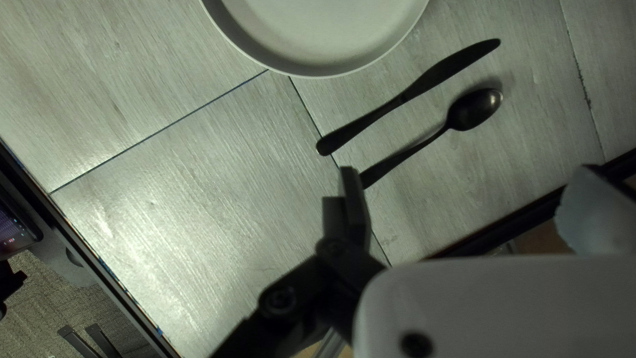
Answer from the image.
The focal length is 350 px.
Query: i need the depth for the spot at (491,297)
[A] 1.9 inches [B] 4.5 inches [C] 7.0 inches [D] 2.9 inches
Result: [D] 2.9 inches
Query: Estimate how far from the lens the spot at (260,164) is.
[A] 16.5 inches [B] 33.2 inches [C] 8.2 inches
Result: [A] 16.5 inches
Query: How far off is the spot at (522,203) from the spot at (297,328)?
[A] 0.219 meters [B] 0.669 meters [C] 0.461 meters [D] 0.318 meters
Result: [C] 0.461 meters
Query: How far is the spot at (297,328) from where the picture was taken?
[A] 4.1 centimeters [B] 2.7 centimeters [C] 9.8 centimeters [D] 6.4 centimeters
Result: [C] 9.8 centimeters
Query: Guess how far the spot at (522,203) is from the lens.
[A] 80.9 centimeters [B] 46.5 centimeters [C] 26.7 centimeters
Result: [B] 46.5 centimeters
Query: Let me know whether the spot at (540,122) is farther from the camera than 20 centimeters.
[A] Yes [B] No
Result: [A] Yes
